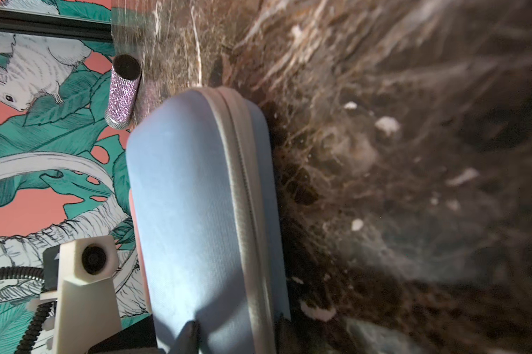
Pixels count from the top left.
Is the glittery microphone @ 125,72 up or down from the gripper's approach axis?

Up

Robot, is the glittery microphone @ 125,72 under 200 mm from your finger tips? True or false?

False

